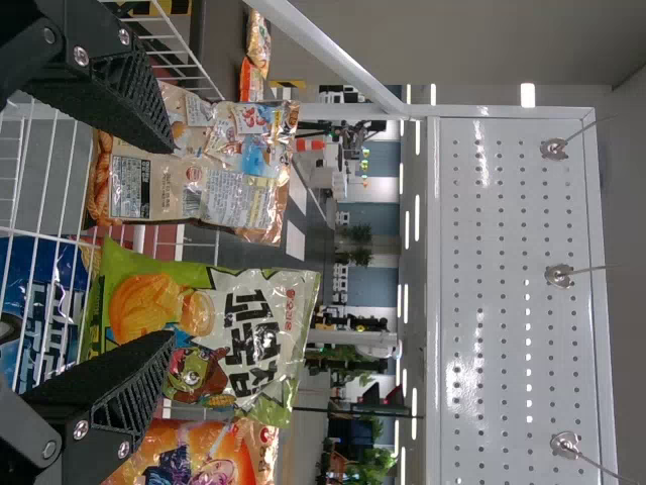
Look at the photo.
For this photo, is the spot at pixel (539, 298) or the spot at pixel (93, 49) closer to the camera?
=> The spot at pixel (93, 49)
What is the depth value of the spot at pixel (553, 155), in inches?
=> Around 19in
Quick one: depth of the spot at pixel (89, 186), in inches?
=> Around 15in
What depth does the camera see the spot at pixel (515, 471) at, in inches?
=> Around 16in
What's the range from the camera to the spot at pixel (258, 216), in inches?
=> Around 17in
Depth of the spot at pixel (597, 222) from the viewer, in inches?
=> Around 18in
Tell me how far it is between the spot at pixel (258, 216) and the spot at pixel (515, 471). Give it in inches.
=> Around 15in
